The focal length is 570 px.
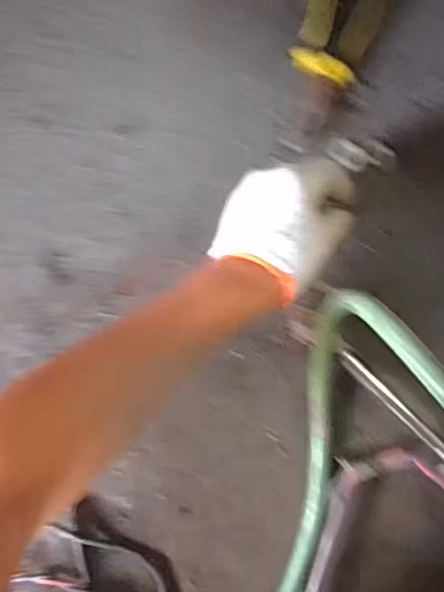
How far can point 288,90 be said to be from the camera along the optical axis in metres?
0.55

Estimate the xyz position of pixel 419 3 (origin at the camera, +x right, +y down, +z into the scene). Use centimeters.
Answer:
(18.9, -27.8, 56.3)

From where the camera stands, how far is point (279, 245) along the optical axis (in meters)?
0.41

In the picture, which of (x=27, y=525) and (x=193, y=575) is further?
(x=193, y=575)

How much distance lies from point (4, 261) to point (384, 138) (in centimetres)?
37.3

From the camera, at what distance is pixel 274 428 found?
0.55 meters

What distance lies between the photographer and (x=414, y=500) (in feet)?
1.83

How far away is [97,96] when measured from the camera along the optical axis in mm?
543

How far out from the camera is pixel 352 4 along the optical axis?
539 millimetres

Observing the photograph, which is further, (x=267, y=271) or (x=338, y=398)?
(x=338, y=398)

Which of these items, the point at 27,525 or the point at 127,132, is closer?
the point at 27,525

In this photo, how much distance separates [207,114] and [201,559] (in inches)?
17.04

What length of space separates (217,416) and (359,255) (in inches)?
8.38

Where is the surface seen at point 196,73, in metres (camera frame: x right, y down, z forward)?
(-0.024, -0.206, 0.552)

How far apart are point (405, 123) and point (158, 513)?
1.464 feet

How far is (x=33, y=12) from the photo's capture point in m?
0.52

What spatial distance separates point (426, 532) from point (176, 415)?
0.929 feet

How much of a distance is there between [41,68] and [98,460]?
0.36 m

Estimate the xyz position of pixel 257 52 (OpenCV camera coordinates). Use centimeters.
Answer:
(3.3, -22.5, 54.8)

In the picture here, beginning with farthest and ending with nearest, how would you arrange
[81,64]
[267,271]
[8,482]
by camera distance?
[81,64], [267,271], [8,482]

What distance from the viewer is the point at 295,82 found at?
54.5 centimetres

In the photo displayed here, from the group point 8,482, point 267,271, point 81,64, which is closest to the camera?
point 8,482

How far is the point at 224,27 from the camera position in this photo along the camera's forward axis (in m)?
0.55
